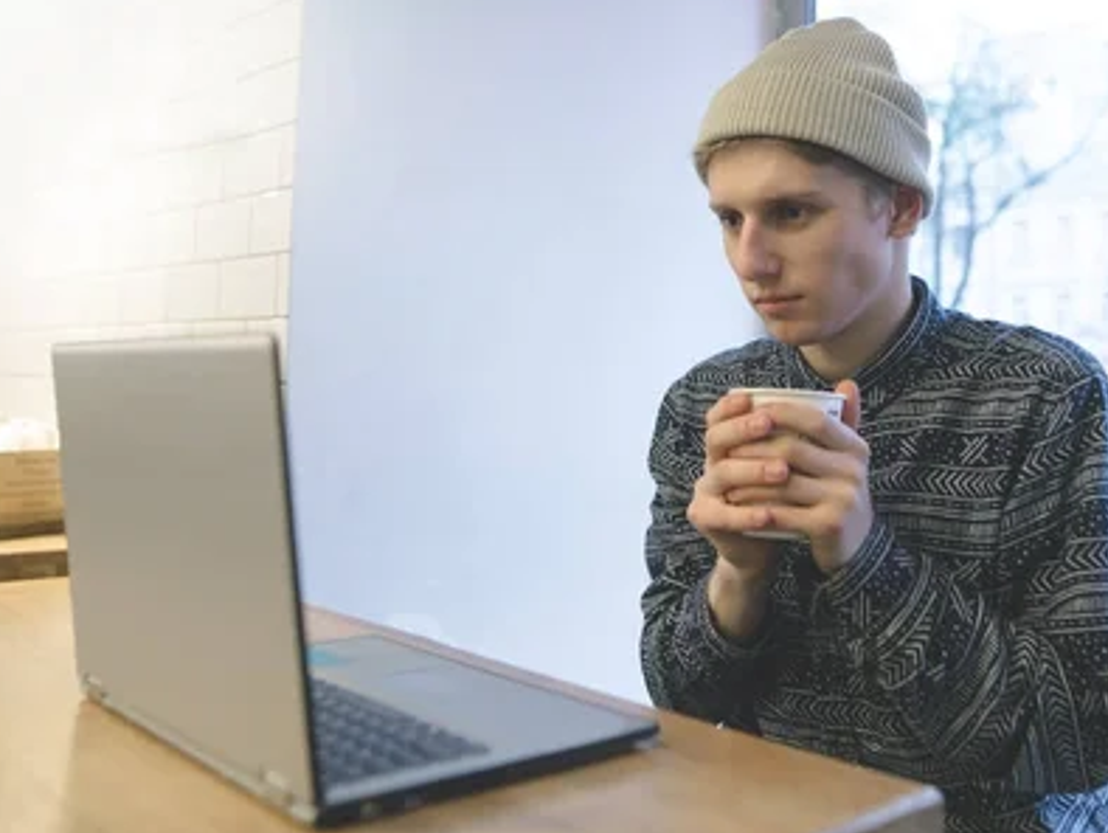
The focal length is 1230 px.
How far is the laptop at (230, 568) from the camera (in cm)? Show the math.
Edges: (57, 346), (497, 786)
Physical size ≈ 36.8 cm
Size in the image = √((497 − 57)² + (786 − 346)²) = 622 px
Distance = focal length × physical size / size in the image = 1230 × 36.8 / 622 = 72.8 cm
